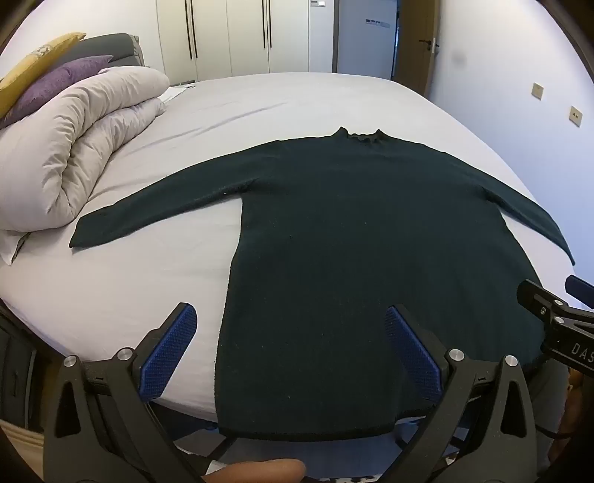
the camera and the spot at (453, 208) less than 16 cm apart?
No
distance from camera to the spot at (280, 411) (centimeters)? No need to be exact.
About 16 cm
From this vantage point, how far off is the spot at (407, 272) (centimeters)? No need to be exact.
About 26 cm
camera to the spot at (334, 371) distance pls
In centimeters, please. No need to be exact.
About 18 cm
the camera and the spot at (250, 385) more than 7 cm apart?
Yes
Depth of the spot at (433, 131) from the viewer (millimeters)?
About 551 mm
